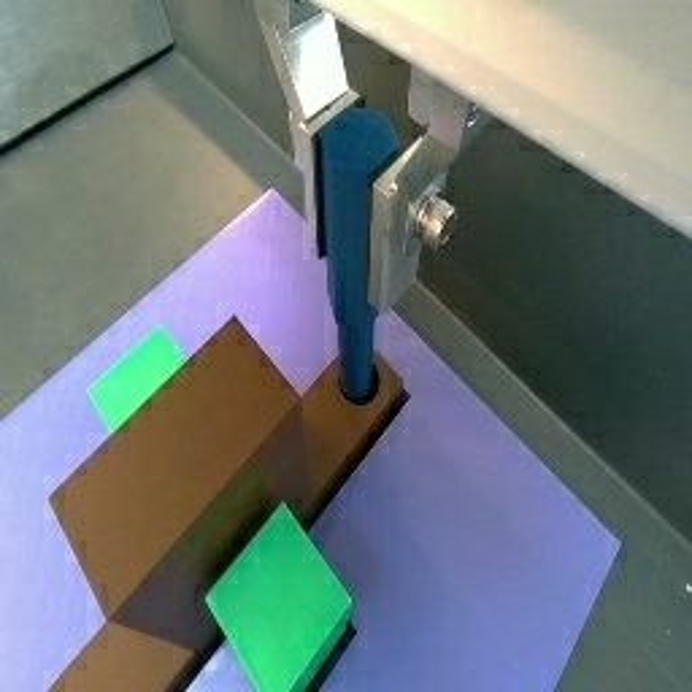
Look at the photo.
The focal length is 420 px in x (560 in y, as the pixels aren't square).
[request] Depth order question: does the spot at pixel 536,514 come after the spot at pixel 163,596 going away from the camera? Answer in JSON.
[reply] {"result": true}
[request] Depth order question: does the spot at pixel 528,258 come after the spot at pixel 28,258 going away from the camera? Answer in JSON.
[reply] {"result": false}
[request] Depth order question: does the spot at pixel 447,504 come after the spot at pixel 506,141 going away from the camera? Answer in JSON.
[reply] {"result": false}
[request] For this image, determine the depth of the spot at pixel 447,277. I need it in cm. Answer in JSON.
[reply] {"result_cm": 28.5}
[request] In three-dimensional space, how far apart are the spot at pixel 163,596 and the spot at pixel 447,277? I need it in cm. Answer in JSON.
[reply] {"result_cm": 22.9}
